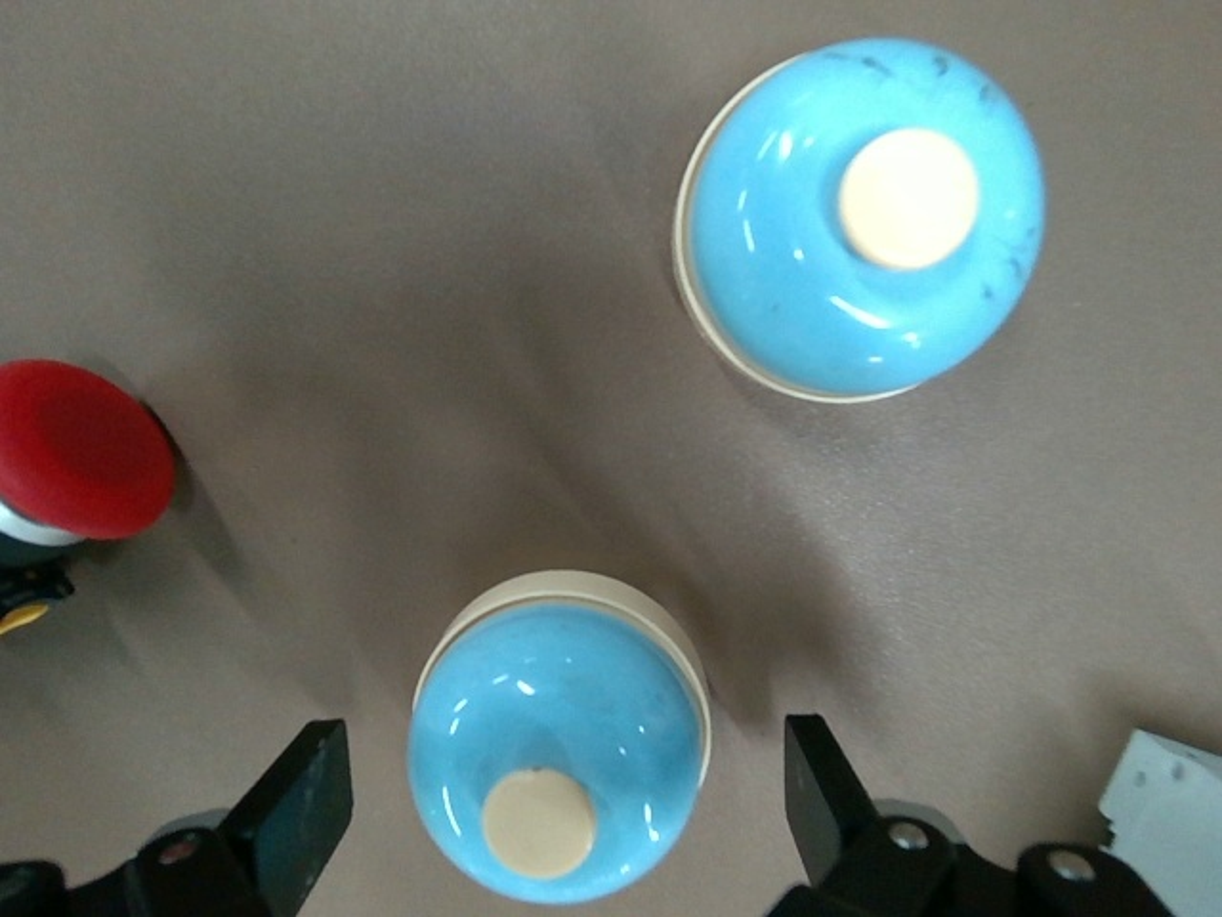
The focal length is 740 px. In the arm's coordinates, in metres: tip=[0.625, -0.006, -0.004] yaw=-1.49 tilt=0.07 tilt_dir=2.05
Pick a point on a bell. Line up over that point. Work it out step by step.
Bell: at (558, 734)
Spot straight below the gripper: (566, 730)
Offset right in the image ≈ 0.002 m
Offset up in the image ≈ 0.017 m
Image right, in the arm's axes = (cos(yaw), sin(yaw)) = (cos(-1.49), sin(-1.49)) = (0.081, -0.997)
Image up, in the arm's axes = (-sin(yaw), cos(yaw)) = (0.997, 0.081)
Move = offset right · image right + offset up · image up = 0.002 · (0.081, -0.997) + 0.017 · (0.997, 0.081) = (0.017, -0.001) m
Target = tip + move = (0.625, -0.006) + (0.017, -0.001) = (0.642, -0.007) m
Distance to move = √(0.017² + (-0.001)²) = 0.017 m
Already lined up (within 0.02 m)? 0.017 < 0.02, so yes
